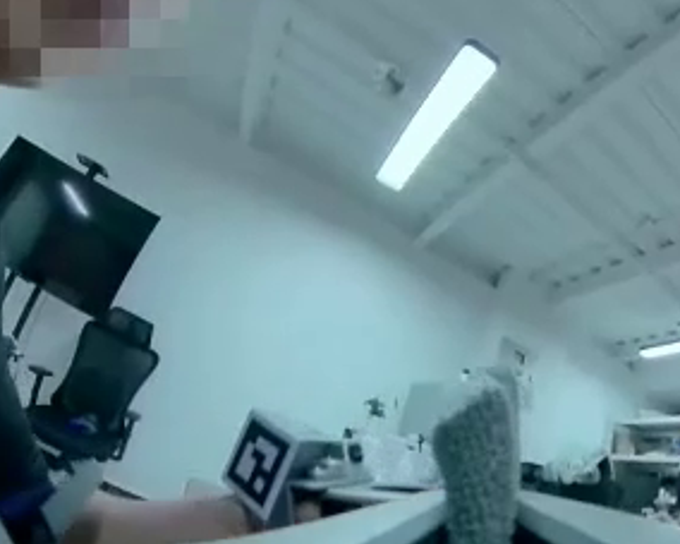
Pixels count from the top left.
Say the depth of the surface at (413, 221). 133.2 in
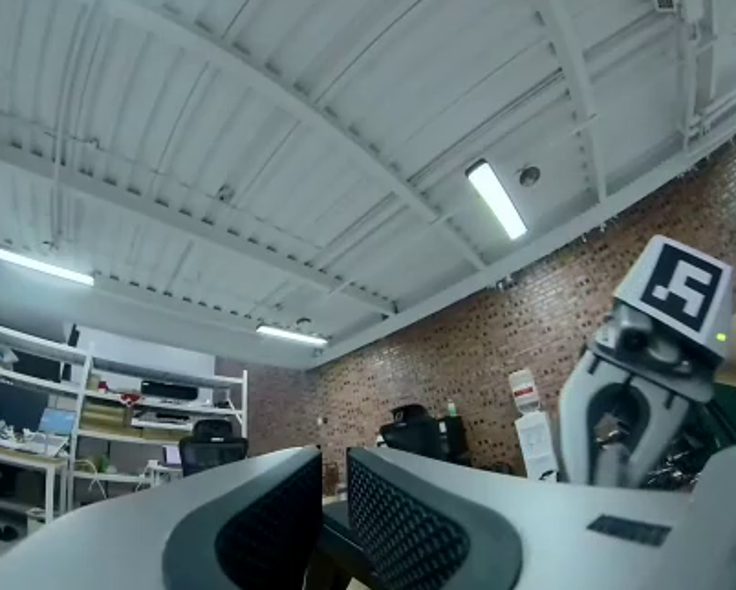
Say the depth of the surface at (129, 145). 62.8 in
